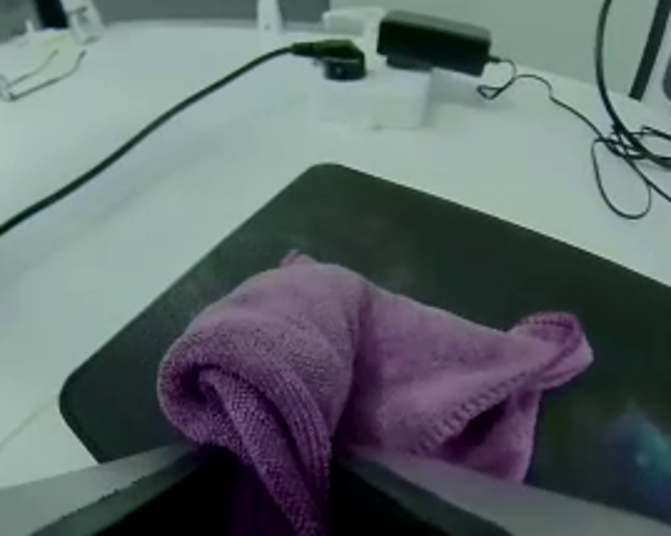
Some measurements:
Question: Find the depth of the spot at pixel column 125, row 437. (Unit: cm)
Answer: 12.0

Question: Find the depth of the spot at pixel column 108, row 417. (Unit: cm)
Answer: 12.4

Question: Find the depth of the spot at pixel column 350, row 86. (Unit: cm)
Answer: 27.5

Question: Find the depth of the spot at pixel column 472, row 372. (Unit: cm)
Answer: 12.7

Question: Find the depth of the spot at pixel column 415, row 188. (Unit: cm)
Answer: 23.0

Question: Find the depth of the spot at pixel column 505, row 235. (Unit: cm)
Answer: 19.4

